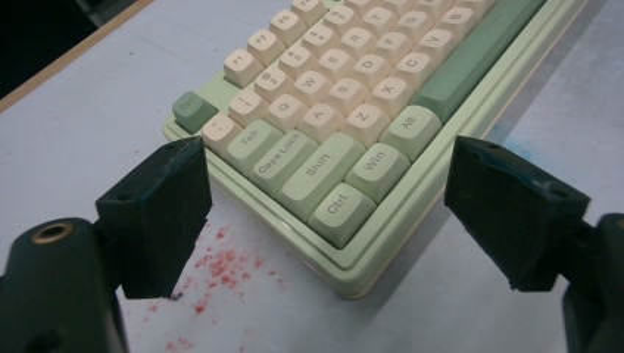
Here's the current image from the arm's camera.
the spot at (590, 246) depth from viewpoint (m):
0.065
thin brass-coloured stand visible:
no
